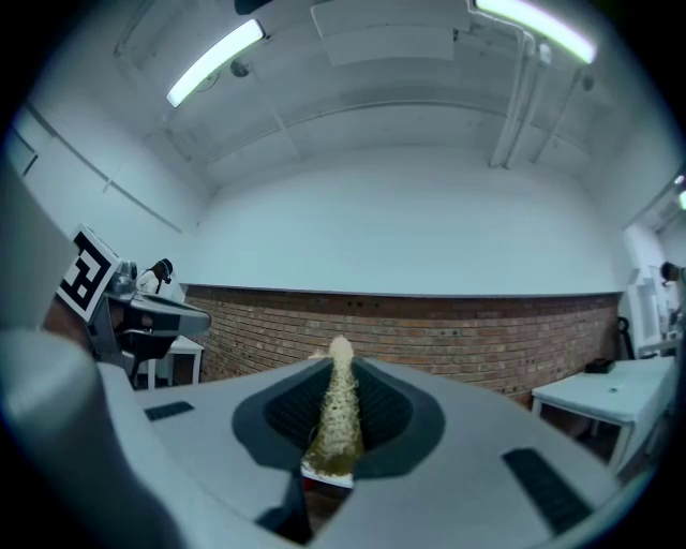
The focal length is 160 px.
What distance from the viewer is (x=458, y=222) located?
1014 mm

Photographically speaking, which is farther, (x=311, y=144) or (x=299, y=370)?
(x=311, y=144)

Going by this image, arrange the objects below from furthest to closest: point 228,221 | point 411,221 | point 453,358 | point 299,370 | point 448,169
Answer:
point 228,221, point 448,169, point 411,221, point 453,358, point 299,370

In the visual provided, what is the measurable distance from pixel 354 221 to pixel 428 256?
59.8cm

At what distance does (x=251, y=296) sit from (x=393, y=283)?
48.49 inches

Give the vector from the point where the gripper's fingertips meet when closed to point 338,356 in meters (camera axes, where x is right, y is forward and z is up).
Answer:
(0.002, 0.008, -0.006)

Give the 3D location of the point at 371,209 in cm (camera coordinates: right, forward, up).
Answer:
(20.9, 121.1, 53.3)

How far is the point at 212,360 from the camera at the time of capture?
48.38 inches

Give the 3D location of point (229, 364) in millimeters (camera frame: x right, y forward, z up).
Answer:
(-1033, 1179, -780)

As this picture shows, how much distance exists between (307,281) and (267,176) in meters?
1.654

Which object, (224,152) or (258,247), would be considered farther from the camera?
(224,152)

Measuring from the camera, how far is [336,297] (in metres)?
1.182

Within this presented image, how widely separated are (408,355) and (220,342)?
5.411 feet

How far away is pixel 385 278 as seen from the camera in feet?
3.298

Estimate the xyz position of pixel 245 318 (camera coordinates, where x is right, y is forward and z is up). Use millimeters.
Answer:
(-882, 1298, -372)

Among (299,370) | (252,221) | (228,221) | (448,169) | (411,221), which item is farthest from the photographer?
(228,221)

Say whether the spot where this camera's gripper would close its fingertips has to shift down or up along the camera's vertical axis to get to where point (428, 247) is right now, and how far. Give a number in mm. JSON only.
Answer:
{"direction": "up", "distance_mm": 256}

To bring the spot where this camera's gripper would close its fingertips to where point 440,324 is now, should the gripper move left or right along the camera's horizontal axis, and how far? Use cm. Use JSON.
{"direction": "right", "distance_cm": 63.2}

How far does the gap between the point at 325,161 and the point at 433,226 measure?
138.1 centimetres

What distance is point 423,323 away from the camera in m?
0.982

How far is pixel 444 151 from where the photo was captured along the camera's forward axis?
128.7cm

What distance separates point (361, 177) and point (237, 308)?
1695 millimetres

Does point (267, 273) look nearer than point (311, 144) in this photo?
Yes

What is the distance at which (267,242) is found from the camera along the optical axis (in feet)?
4.420

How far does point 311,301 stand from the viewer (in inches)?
47.79

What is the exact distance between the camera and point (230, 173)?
1.869 meters

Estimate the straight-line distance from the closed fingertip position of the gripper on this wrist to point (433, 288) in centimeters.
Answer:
97.5
